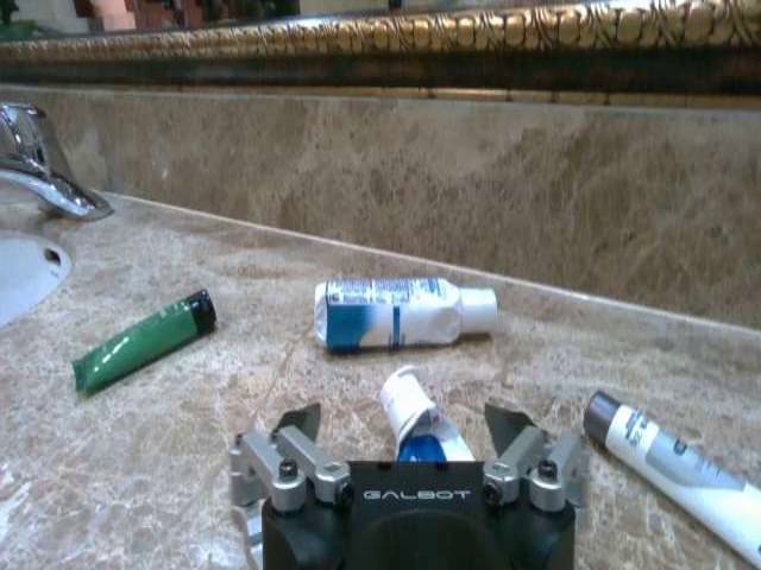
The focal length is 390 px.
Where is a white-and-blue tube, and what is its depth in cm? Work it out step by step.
Pixel: (404, 405)
Opposite edges: (395, 439), (441, 410)
Apparent size = √((441 - 395)² + (439 - 410)²) = 54 px
Physical size ≈ 2.9 cm
Depth = focal length × physical size / apparent size = 390 × 2.9 / 54 = 20.9 cm
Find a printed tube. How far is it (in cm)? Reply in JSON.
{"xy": [397, 311], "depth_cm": 28.7}
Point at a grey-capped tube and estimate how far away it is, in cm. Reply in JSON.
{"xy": [678, 469], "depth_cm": 19.3}
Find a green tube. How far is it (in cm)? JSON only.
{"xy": [143, 342], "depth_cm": 29.7}
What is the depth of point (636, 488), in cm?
20.7
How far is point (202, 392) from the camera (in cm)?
27.6
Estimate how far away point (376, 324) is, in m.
0.288
